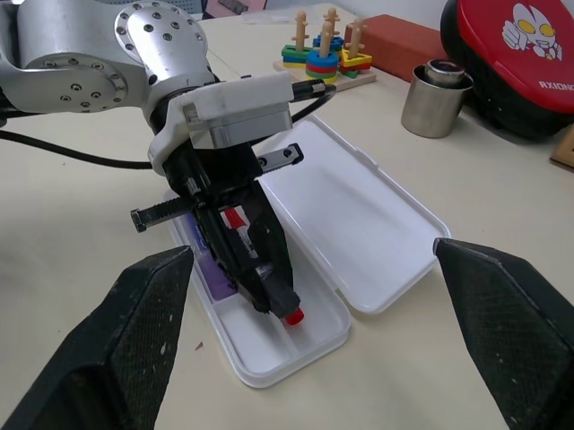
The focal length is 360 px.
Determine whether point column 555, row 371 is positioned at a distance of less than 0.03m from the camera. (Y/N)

N

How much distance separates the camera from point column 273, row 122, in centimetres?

17.1cm

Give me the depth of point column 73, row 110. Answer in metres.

0.229m

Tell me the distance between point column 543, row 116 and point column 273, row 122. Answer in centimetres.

43.5cm

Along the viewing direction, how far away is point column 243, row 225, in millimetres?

299mm

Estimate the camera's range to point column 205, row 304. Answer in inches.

10.6in

